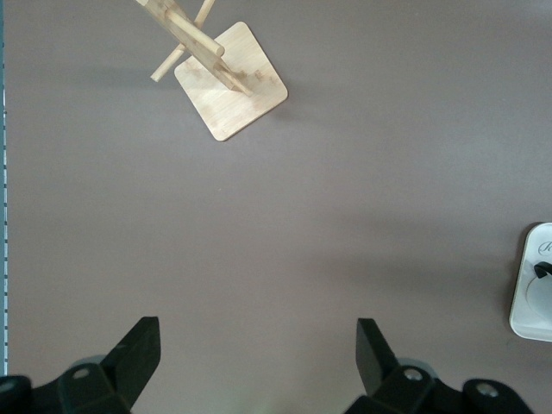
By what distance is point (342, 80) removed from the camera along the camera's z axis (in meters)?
0.60

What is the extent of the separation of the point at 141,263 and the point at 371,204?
1.559 feet

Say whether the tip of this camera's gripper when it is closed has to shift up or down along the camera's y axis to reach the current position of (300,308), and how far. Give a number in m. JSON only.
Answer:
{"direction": "down", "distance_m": 0.132}

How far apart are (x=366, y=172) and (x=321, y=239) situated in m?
0.15

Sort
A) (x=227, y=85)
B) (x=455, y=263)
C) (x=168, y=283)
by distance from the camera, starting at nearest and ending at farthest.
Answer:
(x=227, y=85) < (x=455, y=263) < (x=168, y=283)

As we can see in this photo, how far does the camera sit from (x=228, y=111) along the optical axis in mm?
622

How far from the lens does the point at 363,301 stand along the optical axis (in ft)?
2.13

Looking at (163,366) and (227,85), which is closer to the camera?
(227,85)

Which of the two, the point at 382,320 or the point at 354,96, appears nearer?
the point at 354,96

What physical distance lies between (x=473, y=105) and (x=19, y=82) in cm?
86.9

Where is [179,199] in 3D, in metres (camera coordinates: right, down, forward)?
(-0.195, -0.022, 0.660)

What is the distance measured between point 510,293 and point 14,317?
3.359 ft

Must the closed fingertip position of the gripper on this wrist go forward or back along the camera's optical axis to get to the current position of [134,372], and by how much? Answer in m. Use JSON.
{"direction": "back", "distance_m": 0.038}

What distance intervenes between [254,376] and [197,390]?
13.0cm

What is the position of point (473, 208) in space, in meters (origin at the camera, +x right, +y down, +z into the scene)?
(0.358, -0.004, 0.610)

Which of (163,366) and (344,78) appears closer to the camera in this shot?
(344,78)

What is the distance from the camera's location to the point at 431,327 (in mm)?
644

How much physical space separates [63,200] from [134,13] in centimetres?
39.5

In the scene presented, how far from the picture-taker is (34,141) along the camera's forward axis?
674mm

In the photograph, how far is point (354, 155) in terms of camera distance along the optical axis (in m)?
0.62

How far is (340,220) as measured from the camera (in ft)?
2.08

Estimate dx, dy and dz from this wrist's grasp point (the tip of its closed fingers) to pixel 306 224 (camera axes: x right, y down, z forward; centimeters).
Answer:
(6.4, -3.5, 47.8)

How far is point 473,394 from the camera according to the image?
0.09 meters

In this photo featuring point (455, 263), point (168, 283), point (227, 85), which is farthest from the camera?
point (168, 283)

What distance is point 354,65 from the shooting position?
59.9cm

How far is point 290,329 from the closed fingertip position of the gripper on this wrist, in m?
0.54

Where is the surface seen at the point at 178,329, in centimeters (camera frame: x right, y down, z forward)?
(-21.0, 24.9, 69.4)
